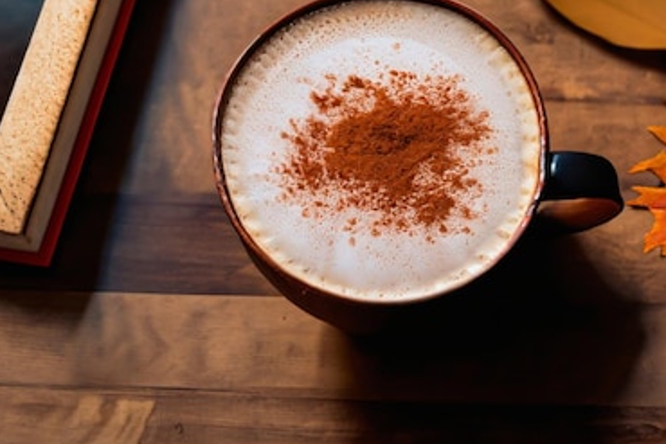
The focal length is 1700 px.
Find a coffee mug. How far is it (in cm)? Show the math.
Pixel: (389, 155)
Opposite edges: (213, 137), (616, 177)
Apparent size = sqrt((616 - 213)^2 + (177 - 137)^2) = 405 px
Real size: about 11.3 cm
Depth = focal length * real size / apparent size = 1700 * 11.3 / 405 = 47.4 cm
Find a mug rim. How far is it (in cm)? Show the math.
Pixel: (323, 4)
Opposite edges: (236, 230), (513, 44)
Apparent size = sqrt((513 - 236)^2 + (230 - 44)^2) = 334 px
Real size: about 9.1 cm
Depth = focal length * real size / apparent size = 1700 * 9.1 / 334 = 46.3 cm
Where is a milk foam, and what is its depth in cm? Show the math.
Pixel: (377, 56)
Opposite edges: (225, 110), (535, 182)
Apparent size = sqrt((535 - 225)^2 + (182 - 110)^2) = 318 px
Real size: about 8.9 cm
Depth = focal length * real size / apparent size = 1700 * 8.9 / 318 = 47.6 cm
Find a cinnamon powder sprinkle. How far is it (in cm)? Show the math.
Pixel: (387, 153)
Opposite edges: (278, 168), (492, 151)
Apparent size = sqrt((492 - 278)^2 + (168 - 151)^2) = 215 px
Real size: about 6.0 cm
Depth = focal length * real size / apparent size = 1700 * 6.0 / 215 = 47.4 cm
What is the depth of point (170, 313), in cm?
51.8
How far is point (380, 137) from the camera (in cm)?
47.6
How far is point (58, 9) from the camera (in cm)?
52.8
